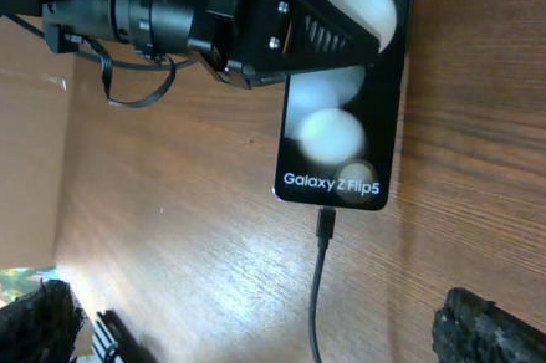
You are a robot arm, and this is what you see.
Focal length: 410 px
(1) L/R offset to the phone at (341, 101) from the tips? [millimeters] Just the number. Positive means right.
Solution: 48
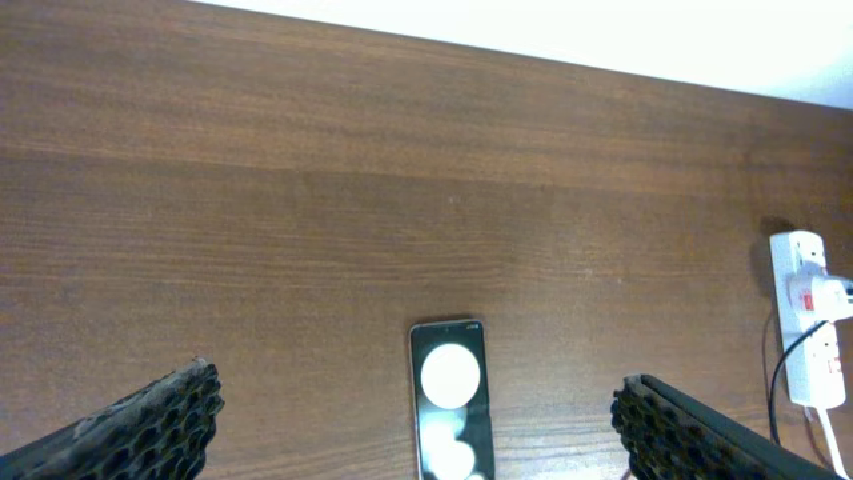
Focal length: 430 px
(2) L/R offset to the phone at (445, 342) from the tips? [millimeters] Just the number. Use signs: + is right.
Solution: 16
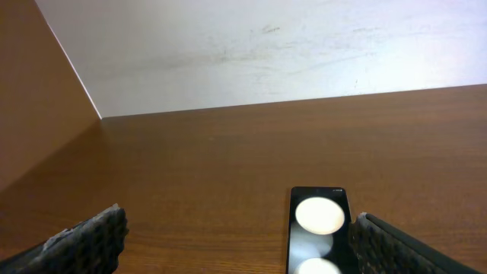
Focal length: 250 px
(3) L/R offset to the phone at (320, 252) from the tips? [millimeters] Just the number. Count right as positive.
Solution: 81
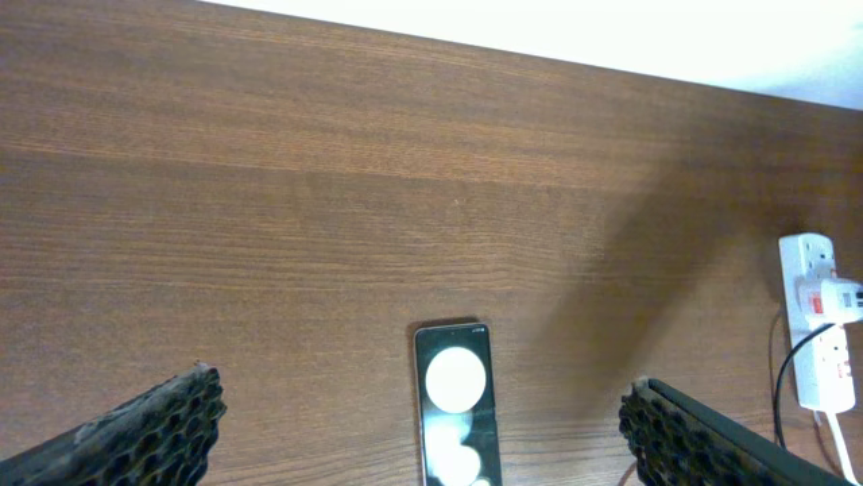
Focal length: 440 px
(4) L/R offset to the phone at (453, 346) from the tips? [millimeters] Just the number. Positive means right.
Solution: 19
